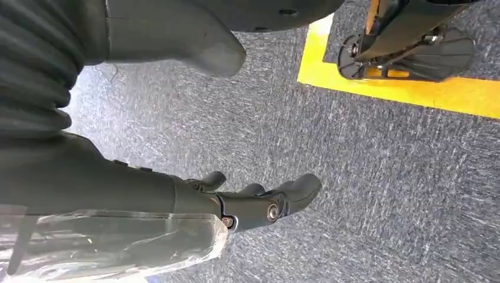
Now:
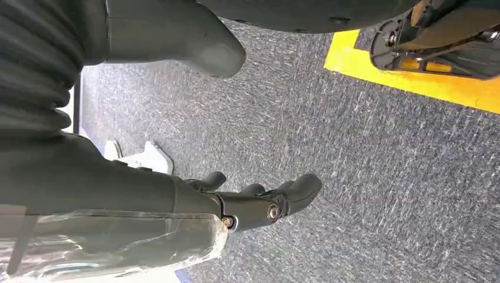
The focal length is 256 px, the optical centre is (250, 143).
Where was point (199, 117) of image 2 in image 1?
[181, 138]
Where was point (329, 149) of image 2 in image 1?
[309, 158]
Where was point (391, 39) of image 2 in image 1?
[354, 50]
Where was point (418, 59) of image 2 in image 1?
[379, 67]
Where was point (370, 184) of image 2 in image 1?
[350, 188]
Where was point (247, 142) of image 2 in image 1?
[230, 158]
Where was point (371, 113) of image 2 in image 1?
[344, 120]
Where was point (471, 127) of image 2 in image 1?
[433, 125]
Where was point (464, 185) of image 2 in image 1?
[434, 179]
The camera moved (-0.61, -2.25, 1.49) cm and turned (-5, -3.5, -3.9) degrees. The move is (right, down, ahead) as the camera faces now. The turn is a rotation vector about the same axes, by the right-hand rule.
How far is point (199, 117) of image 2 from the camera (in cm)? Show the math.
In image 1: (181, 138)
Lens distortion: small
With the camera's turn undone = (181, 138) rotated by (5, 3.5, 3.9) degrees = (198, 112)
Parallax in y = 112 - 117 = -5 px, too small to triangulate
Estimated depth ~ 99.8 cm
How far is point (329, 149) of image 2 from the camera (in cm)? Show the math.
In image 1: (309, 158)
Lens distortion: small
With the camera's turn undone = (309, 158) rotated by (5, 3.5, 3.9) degrees = (325, 140)
Parallax in y = 140 - 149 = -9 px, too small to triangulate
Estimated depth ~ 62.4 cm
